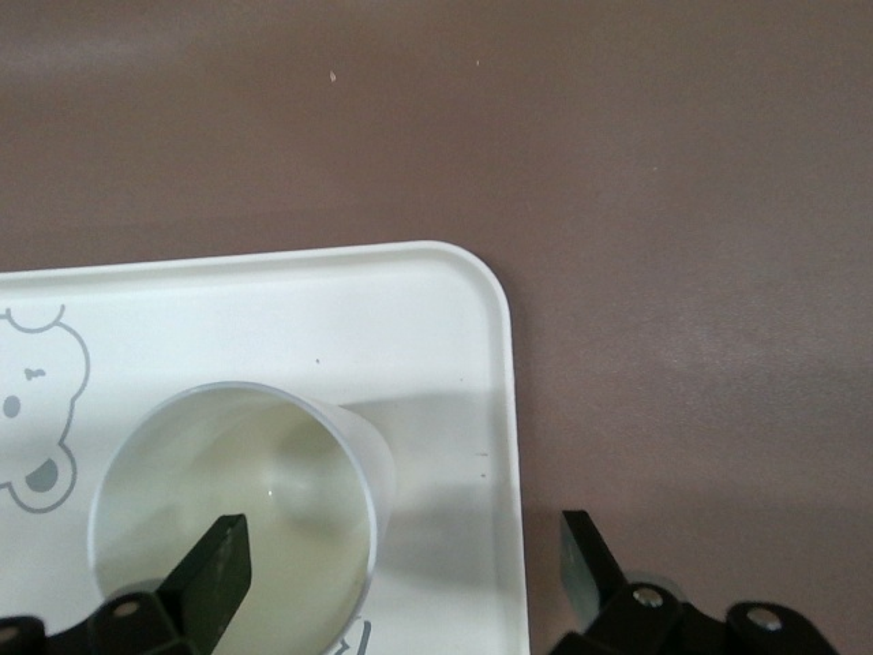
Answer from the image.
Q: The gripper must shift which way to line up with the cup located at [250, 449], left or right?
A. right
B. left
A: B
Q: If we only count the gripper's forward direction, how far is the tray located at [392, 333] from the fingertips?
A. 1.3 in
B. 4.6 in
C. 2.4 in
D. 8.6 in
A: C
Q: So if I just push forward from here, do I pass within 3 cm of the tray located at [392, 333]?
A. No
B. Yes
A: A
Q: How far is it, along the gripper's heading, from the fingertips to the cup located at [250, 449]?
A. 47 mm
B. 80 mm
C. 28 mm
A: A
